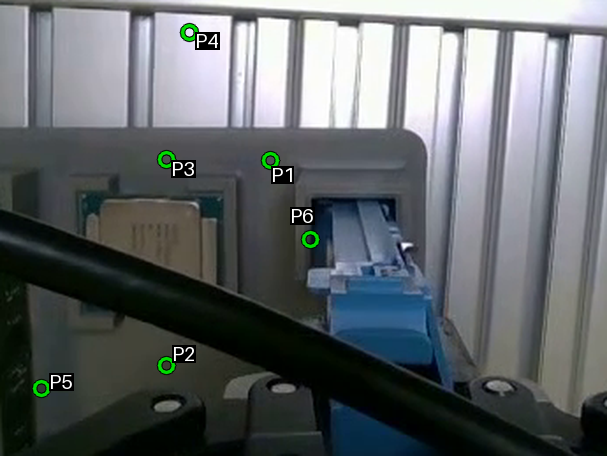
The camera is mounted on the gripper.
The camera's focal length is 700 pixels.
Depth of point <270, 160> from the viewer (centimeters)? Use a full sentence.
The z-distance from the camera to point <270, 160> is 26.3 centimetres.
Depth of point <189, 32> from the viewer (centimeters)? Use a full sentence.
The depth of point <189, 32> is 26.0 centimetres.
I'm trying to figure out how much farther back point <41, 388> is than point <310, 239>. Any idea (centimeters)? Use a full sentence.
Behind point <310, 239>, at a greater camera distance, sits point <41, 388>, by 4.3 centimetres.
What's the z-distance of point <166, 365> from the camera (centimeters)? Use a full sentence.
The depth at point <166, 365> is 28.4 centimetres.
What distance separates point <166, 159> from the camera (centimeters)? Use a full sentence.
In camera coordinates, point <166, 159> has a depth of 26.3 centimetres.
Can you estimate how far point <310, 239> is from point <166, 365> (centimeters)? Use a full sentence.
The 3D distance between point <166, 365> and point <310, 239> comes to 8.6 centimetres.
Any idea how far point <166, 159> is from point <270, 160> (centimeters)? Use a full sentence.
The straight-line distance between point <166, 159> and point <270, 160> is 3.9 centimetres.
